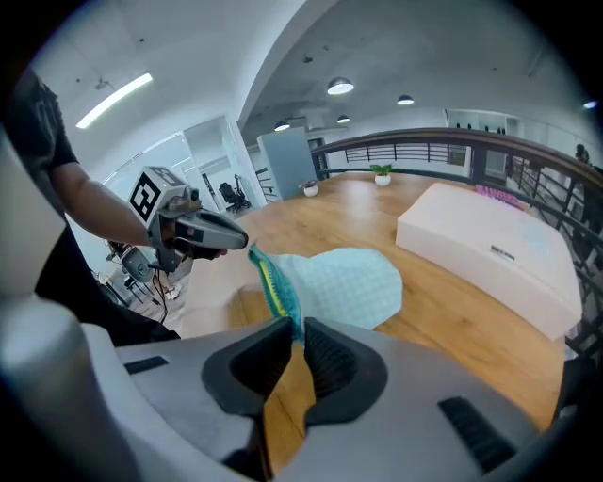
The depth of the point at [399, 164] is 464.1 centimeters.
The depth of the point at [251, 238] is 43.9 centimeters.
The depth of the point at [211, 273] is 34.2 centimeters.
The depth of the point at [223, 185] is 463.5 centimeters.
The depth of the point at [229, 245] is 19.4 centimeters.
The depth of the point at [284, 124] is 380.8 centimeters.
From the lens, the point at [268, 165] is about 60.1 centimeters away.
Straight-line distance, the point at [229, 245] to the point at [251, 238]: 25.2 centimeters.
